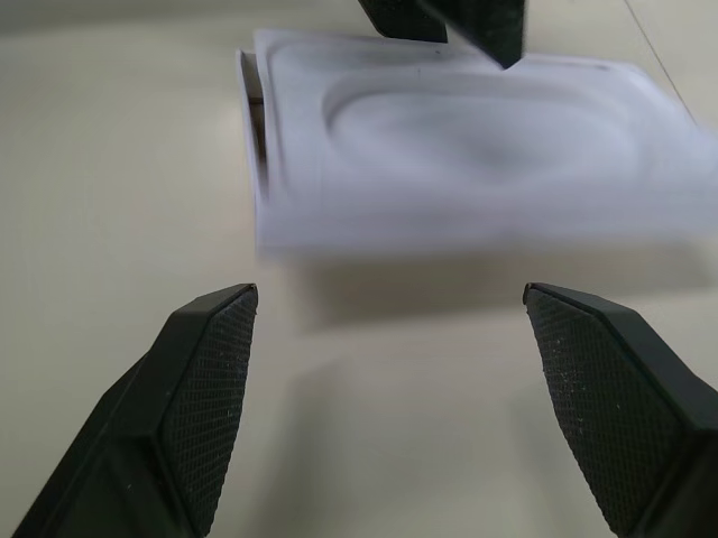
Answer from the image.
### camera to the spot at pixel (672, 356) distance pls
It's 6 cm away.

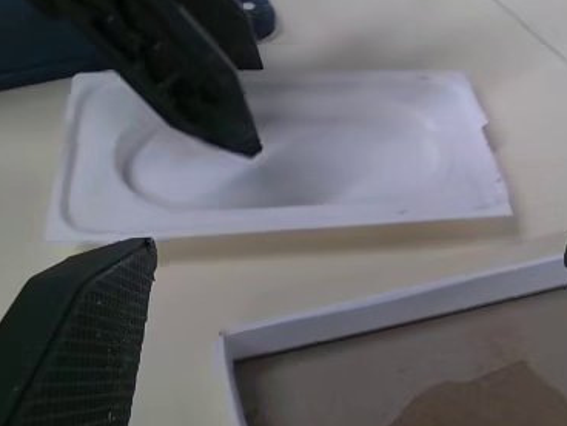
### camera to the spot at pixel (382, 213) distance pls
It's 23 cm away.

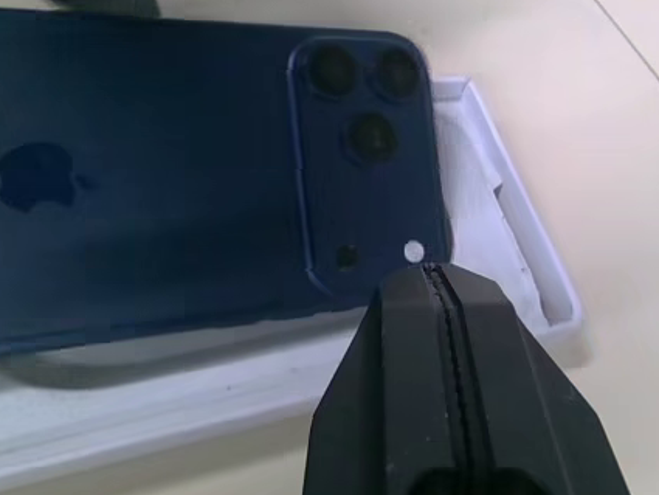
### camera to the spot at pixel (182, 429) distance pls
It's 14 cm away.

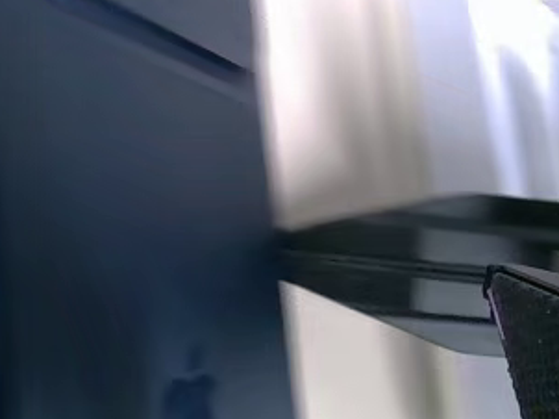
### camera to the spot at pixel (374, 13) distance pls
It's 21 cm away.

